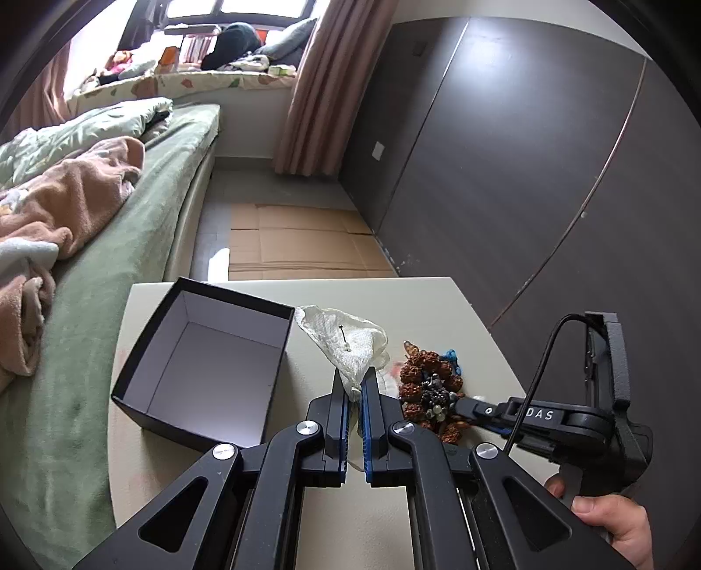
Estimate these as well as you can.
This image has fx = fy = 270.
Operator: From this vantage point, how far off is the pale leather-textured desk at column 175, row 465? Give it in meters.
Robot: roughly 0.14m
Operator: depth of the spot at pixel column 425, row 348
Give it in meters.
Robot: roughly 0.29m
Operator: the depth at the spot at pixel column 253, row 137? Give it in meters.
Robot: roughly 1.30m
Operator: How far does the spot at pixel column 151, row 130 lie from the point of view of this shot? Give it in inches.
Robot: roughly 19in
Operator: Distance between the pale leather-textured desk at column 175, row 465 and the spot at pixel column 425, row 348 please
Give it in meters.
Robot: roughly 0.27m
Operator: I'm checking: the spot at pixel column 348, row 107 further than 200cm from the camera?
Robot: nope
